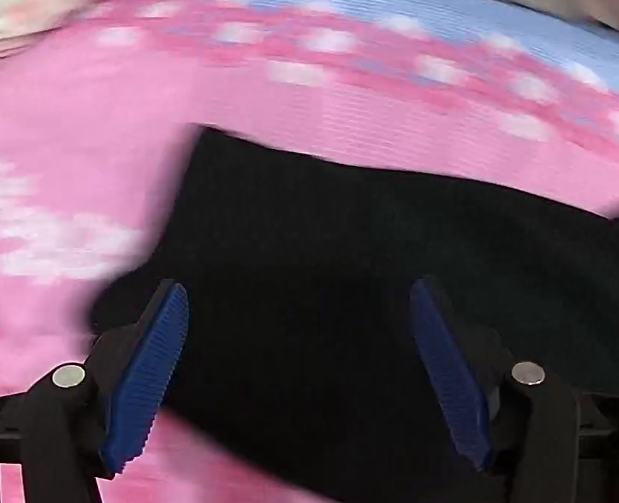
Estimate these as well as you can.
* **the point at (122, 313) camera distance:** 25 cm
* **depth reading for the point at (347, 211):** 28 cm
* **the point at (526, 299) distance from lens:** 25 cm
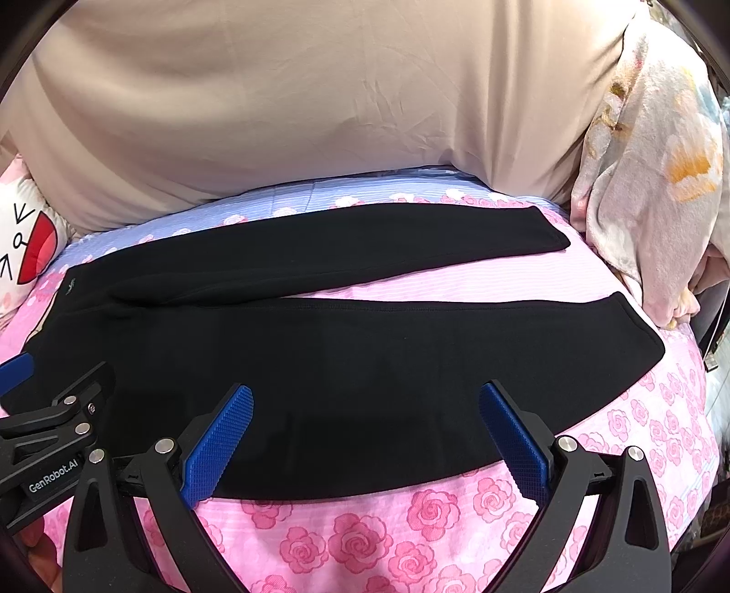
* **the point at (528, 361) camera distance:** 22 cm
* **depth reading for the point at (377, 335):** 24 cm
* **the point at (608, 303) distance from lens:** 28 cm
